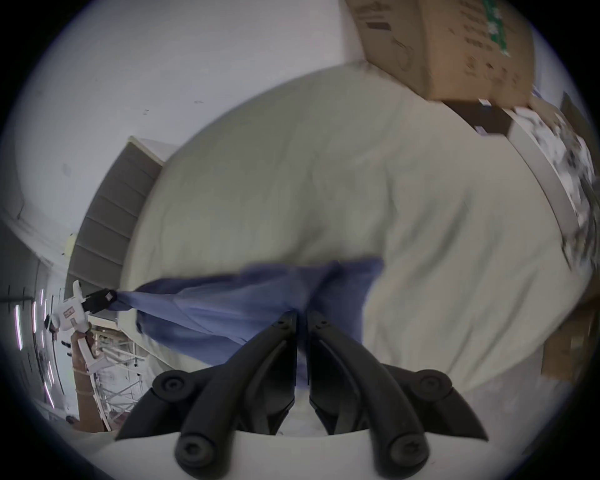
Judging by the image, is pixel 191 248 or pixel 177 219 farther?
pixel 177 219

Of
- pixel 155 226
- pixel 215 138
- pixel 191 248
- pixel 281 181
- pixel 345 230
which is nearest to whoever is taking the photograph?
pixel 345 230

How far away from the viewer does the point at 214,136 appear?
2.131 feet

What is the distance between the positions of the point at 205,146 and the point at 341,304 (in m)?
0.81

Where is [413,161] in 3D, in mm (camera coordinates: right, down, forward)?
(199, -137, 249)

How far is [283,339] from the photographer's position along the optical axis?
7.5 cm

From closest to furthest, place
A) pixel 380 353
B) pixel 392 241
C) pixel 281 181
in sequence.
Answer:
pixel 380 353 → pixel 392 241 → pixel 281 181

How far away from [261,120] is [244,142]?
0.12m

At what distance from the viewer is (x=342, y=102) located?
0.39 meters

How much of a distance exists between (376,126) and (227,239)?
39.6 cm

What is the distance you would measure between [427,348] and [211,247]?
41.5 cm

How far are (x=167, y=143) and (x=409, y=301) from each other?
152.3 centimetres

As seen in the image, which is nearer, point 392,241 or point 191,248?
point 392,241

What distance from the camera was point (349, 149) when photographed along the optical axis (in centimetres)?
31.0

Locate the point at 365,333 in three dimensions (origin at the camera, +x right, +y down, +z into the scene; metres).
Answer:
(0.081, 0.116, 0.191)

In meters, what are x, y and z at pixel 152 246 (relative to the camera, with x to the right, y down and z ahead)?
(-0.544, 0.021, 0.507)

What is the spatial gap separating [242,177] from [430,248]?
1.354 ft

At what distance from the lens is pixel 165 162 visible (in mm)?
1010

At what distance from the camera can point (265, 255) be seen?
289 mm

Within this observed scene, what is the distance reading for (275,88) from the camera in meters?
0.66

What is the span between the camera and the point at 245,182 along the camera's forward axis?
1.282 feet

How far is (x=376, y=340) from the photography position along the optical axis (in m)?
0.18

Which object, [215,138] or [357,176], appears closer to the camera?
[357,176]
